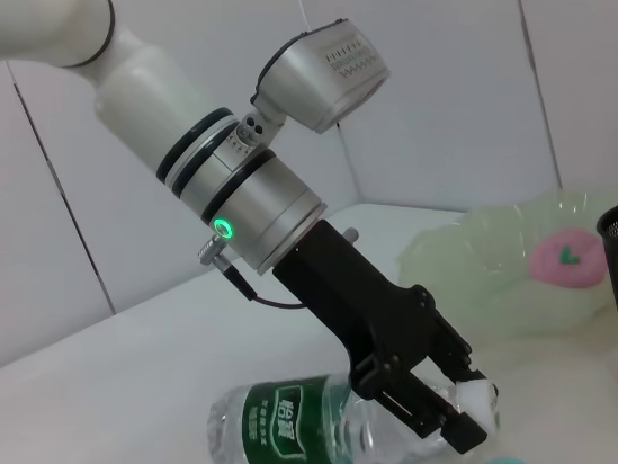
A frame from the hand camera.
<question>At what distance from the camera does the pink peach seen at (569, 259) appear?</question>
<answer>Roughly 52.1 cm.</answer>
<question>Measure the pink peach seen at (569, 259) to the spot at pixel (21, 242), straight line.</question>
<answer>Roughly 65.6 cm.</answer>
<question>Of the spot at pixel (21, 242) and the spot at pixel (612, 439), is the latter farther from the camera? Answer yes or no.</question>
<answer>No.</answer>
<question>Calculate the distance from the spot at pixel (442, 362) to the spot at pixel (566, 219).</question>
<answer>Roughly 28.4 cm.</answer>
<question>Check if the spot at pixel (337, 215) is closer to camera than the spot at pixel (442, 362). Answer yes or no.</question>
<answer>No.</answer>
